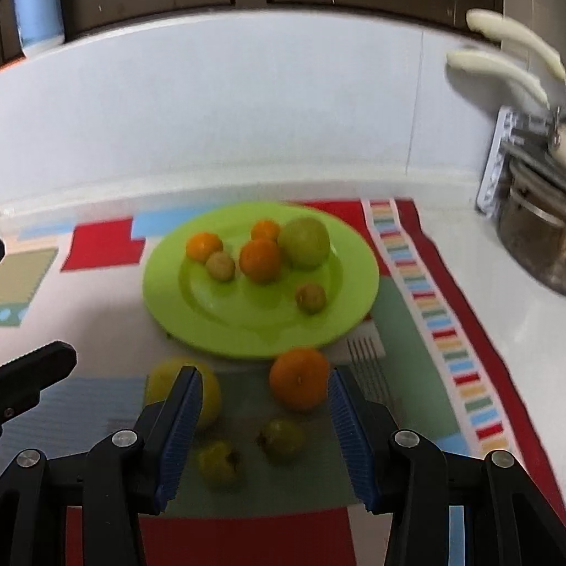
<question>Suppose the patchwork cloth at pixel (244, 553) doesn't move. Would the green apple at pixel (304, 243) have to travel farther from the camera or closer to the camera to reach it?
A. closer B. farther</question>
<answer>A</answer>
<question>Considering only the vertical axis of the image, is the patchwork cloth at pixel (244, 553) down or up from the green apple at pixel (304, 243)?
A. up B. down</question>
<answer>B</answer>
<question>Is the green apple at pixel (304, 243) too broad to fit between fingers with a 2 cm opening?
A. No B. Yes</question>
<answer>B</answer>
